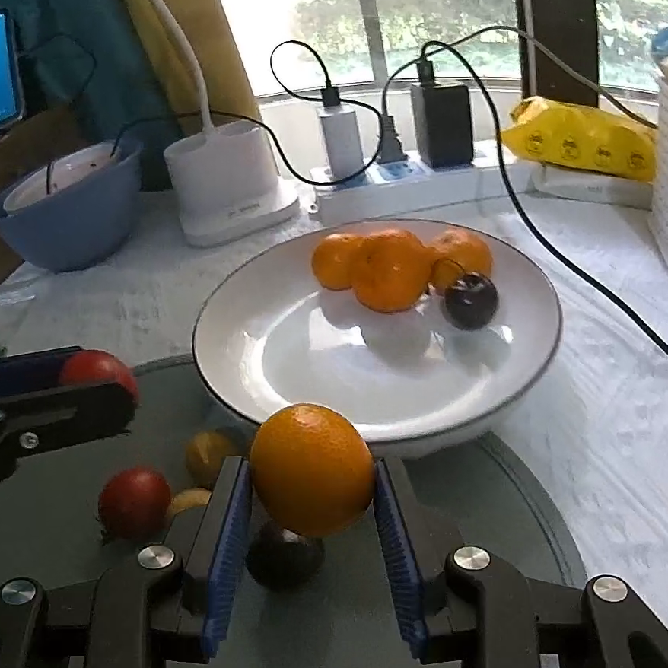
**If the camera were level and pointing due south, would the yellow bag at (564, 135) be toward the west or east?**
west

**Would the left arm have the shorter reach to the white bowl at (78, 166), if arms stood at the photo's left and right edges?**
yes

